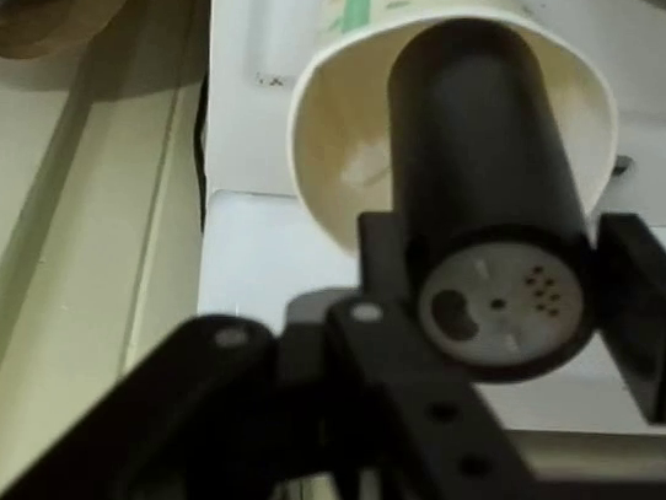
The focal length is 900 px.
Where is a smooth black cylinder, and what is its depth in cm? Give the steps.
Location: (479, 165)
Endpoints: (391, 148), (558, 130)
Apparent span = √((558 − 391)² + (148 − 130)²) = 168 px
Actual span ≈ 3.4 cm
Depth = focal length × actual span ÷ apparent span = 900 × 3.4 ÷ 168 = 18.2 cm
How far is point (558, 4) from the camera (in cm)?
33.7
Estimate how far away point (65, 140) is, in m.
0.578
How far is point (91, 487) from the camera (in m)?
0.091
